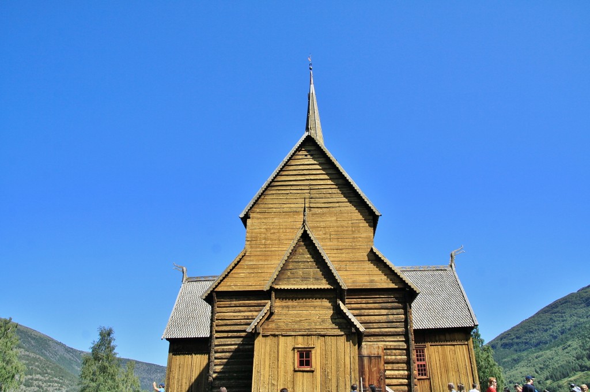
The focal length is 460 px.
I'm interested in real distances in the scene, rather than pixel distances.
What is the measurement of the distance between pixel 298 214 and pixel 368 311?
18.1 ft

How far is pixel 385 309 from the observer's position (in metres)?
20.2

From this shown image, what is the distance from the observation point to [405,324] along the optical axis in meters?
19.9

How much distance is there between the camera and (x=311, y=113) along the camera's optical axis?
2780cm

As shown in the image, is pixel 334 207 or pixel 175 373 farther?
pixel 175 373

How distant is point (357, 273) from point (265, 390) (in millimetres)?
6547

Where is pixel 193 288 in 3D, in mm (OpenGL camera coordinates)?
(-8216, -7471, -37562)

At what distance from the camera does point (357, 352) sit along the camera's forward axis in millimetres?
17188

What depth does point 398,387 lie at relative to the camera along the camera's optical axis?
1950 centimetres

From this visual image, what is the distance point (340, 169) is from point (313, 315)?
25.5 feet

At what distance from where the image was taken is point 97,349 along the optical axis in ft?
189

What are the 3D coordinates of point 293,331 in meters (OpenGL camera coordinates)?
(-0.06, -5.19, -17.86)

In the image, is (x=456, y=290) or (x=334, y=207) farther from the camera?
(x=456, y=290)

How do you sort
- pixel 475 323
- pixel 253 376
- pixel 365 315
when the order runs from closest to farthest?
1. pixel 253 376
2. pixel 365 315
3. pixel 475 323

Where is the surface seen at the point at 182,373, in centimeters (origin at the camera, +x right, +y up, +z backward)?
(-756, -1194, -3122)

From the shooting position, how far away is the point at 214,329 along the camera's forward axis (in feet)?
67.9

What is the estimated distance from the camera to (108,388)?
52938mm

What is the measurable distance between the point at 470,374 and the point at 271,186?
17.0 meters

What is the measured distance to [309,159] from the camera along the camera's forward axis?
23484mm

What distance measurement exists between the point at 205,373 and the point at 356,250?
16016 millimetres

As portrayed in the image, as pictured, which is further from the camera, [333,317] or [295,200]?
[295,200]

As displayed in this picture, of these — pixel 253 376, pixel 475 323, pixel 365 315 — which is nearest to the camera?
pixel 253 376

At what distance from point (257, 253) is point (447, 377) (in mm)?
15078
